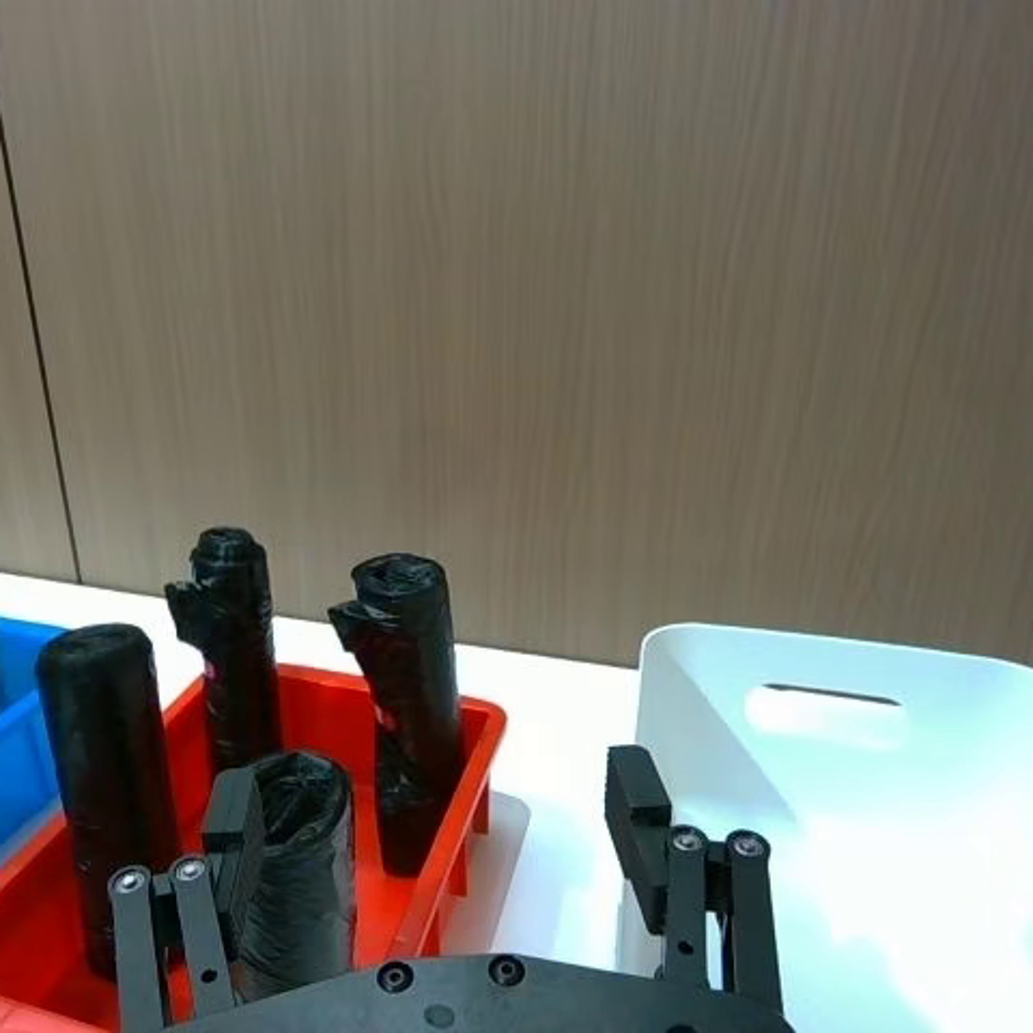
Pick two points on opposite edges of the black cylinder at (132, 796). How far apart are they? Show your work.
Physical size ≈ 4.3 cm
Endpoints: (63, 807), (171, 791)
Apparent size = √((171 − 63)² + (807 − 791)²) = 109 px
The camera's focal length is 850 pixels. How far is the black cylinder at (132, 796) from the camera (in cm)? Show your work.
Depth = focal length × physical size ÷ apparent size = 850 × 4.3 ÷ 109 = 33.5 cm
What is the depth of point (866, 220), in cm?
48.0
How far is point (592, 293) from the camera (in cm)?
54.0
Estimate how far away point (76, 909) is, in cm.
38.2
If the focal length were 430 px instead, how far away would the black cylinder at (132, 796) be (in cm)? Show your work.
Depth = focal length × physical size ÷ apparent size = 430 × 4.3 ÷ 109 = 17.0 cm
